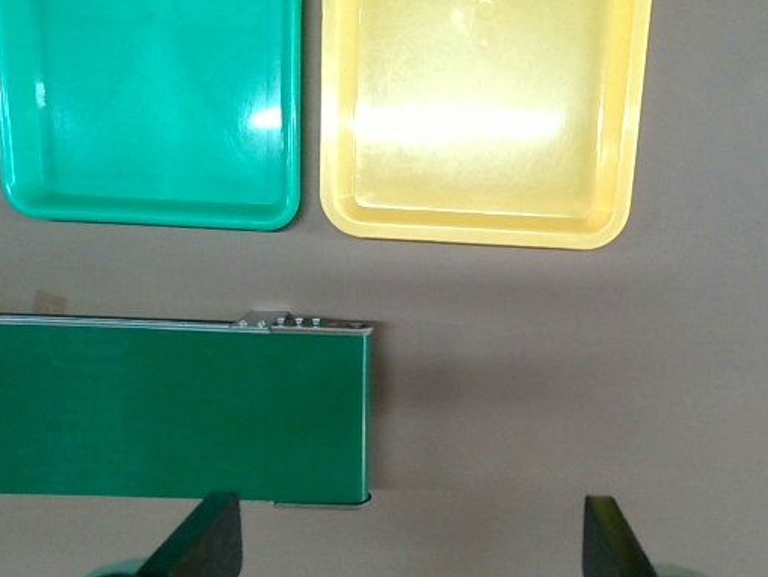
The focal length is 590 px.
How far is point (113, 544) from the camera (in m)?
0.58
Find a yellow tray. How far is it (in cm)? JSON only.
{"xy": [485, 52], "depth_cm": 50.0}
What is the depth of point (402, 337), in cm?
54.7
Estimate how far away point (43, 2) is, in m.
0.49
